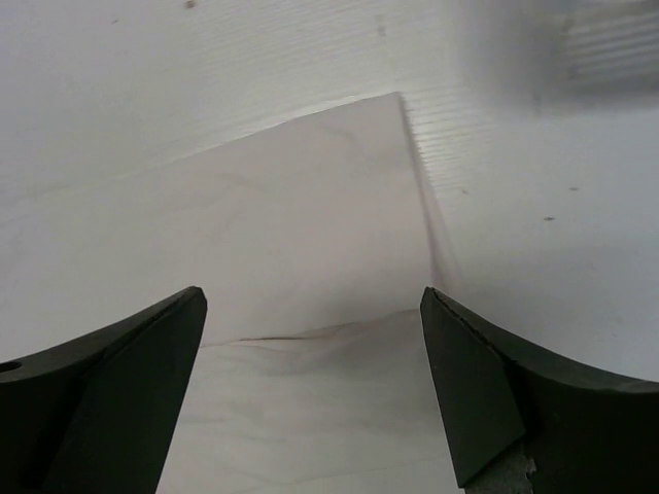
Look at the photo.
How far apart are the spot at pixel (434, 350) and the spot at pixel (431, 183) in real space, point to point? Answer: Roughly 13.7 cm in a straight line.
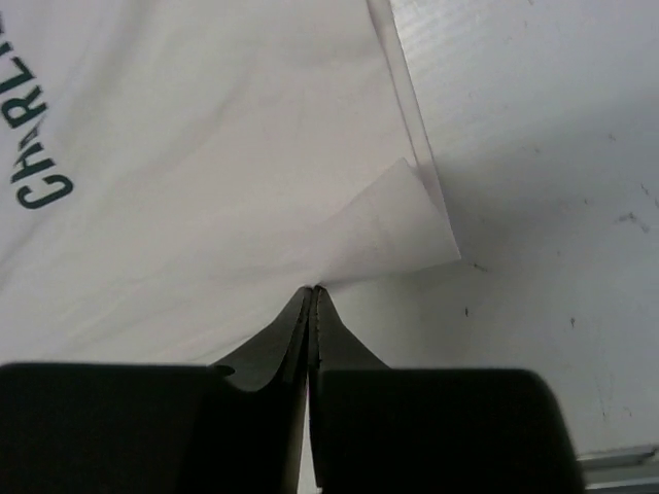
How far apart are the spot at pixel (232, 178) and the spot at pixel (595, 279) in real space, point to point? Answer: Roughly 18.7 cm in a straight line.
